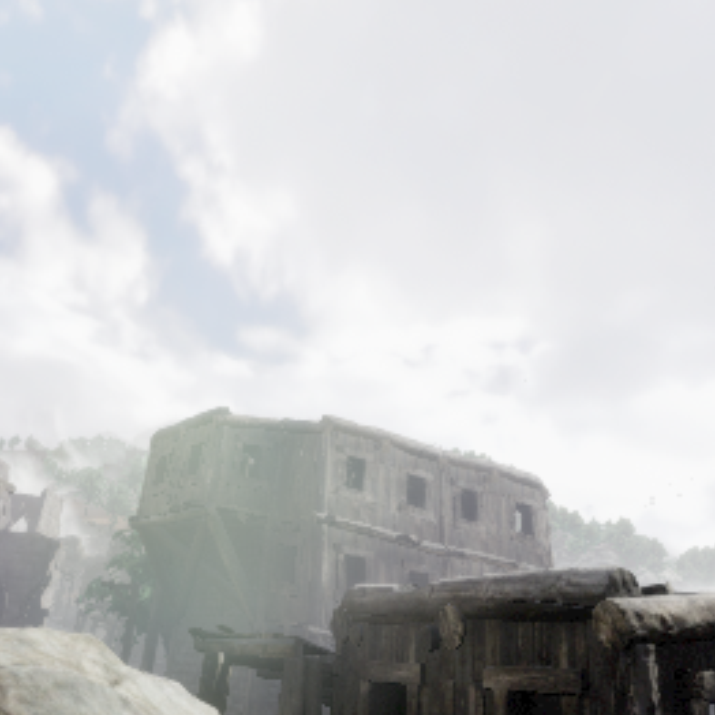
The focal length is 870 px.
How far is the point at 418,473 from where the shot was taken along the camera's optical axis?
29.3 metres

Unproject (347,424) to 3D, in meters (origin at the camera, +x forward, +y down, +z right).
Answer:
(28.05, 1.88, -0.50)

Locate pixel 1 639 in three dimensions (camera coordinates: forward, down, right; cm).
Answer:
(676, 207, -268)

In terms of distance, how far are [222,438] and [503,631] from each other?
17.8m

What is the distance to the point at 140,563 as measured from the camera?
44690 millimetres

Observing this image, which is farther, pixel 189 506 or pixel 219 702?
pixel 189 506

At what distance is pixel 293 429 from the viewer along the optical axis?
28.8 metres

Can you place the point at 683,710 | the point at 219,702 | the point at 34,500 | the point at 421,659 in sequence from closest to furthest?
the point at 683,710 → the point at 421,659 → the point at 219,702 → the point at 34,500

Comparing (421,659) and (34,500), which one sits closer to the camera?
(421,659)

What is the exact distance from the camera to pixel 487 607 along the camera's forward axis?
1100 centimetres

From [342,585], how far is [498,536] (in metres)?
6.53

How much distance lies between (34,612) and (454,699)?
47113 millimetres

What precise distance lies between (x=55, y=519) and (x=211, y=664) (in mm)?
57696

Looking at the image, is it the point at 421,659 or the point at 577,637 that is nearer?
the point at 577,637

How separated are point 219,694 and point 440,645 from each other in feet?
16.2

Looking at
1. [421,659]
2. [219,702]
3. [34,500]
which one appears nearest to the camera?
[421,659]

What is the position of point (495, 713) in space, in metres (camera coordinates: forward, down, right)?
(10.60, 3.55, 1.28)

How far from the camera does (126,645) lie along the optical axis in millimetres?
34438

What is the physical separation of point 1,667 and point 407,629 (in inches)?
265

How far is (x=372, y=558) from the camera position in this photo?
27.3m

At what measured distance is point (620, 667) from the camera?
954cm

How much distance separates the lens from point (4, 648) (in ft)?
21.4

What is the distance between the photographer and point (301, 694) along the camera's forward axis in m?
12.6
